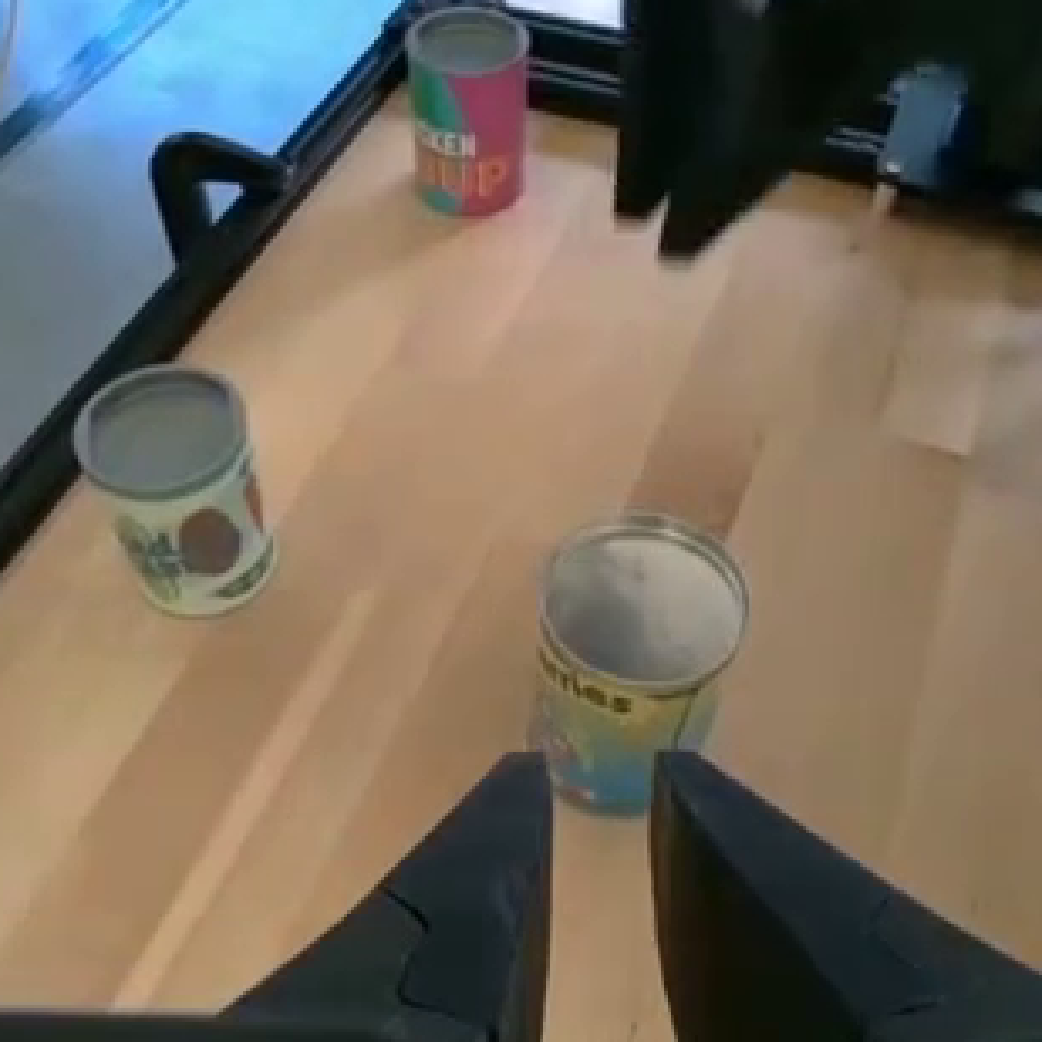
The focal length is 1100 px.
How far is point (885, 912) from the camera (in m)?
0.073
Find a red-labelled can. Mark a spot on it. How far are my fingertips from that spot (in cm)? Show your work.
Where the fingertips would meet: pixel (593, 806), depth ~ 11.0 cm
Red-labelled can: pixel (467, 112), depth ~ 57.1 cm
Ahead = object depth - fingertip depth = 57.1 - 11.0 = 46.1 cm
Right of the fingertips ~ -2.3 cm
Down from the fingertips ~ -28.3 cm
Distance = sqrt(ahead**2 + right**2 + down**2) = sqrt(46.1**2 + (-2.3)**2 + (-28.3)**2) = 54.1 cm
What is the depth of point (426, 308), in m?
0.576
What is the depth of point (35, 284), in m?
1.924
